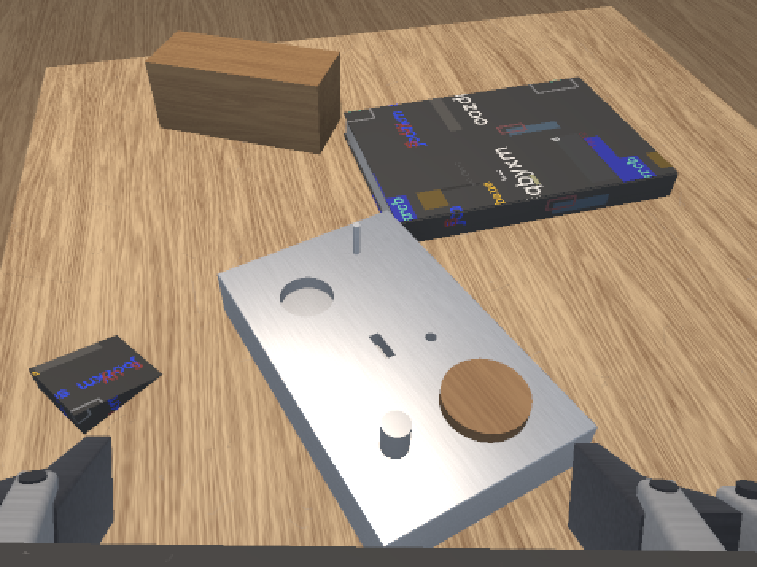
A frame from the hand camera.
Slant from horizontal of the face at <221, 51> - 0°
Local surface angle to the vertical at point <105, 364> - 71°
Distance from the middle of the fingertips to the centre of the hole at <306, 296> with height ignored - 208 mm
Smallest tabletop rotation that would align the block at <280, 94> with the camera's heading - 77°
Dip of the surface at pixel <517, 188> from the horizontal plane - 0°
